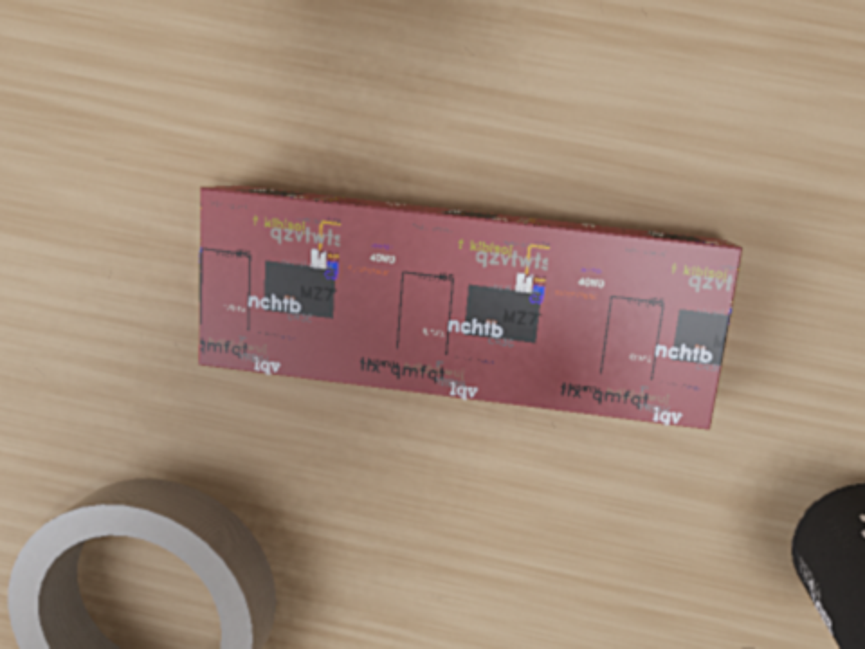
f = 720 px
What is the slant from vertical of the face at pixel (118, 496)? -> 1 deg.
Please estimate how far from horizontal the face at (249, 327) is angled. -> 0 deg.
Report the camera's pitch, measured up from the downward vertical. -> 16 deg.
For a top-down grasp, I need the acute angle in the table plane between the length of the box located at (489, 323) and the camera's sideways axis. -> 5 deg.
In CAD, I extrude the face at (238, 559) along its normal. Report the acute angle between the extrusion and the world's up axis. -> 90 deg.
